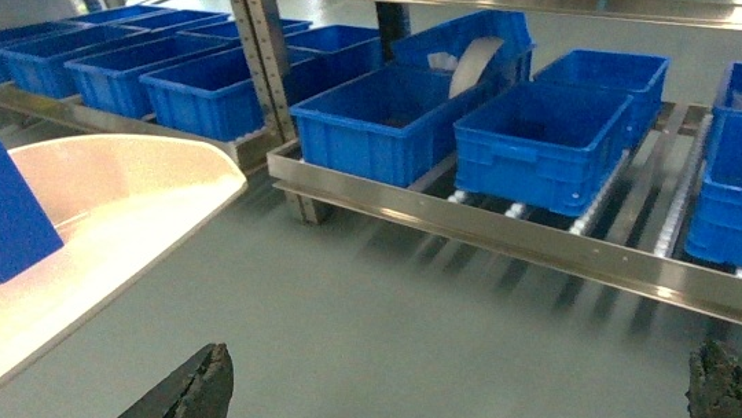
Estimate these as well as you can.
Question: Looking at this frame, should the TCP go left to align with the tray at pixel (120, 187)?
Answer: yep

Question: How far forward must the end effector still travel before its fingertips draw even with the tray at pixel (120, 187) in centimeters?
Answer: around 27.3 cm

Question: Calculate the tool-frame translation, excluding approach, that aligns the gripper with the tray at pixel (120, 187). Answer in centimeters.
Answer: 21.7 cm left, 10.7 cm down

